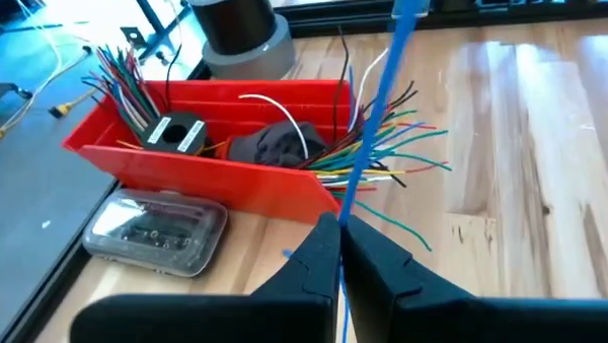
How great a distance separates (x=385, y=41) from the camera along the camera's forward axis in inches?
18.19

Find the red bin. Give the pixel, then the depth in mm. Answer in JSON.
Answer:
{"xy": [218, 163], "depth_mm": 255}

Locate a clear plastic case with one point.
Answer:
[157,229]

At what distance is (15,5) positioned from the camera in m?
3.173

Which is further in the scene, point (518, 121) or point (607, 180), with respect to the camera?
point (518, 121)

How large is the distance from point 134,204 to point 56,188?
175.3cm

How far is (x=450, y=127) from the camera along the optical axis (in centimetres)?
34.5

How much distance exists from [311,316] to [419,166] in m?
0.314

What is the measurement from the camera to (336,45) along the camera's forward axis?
19.11 inches

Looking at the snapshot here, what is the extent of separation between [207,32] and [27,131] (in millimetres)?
2366

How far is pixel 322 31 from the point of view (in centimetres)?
50.6

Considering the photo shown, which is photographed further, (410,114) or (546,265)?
(410,114)

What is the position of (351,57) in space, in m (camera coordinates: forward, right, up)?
(0.460, 0.066, 0.159)

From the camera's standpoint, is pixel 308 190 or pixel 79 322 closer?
pixel 79 322

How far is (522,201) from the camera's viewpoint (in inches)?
10.98

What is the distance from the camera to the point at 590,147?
0.293 m

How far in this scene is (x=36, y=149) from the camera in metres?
1.953

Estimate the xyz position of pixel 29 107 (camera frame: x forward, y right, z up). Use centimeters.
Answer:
(228.1, -194.2, 45.6)

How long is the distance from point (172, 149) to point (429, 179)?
0.817 feet

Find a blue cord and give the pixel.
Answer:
[374,113]
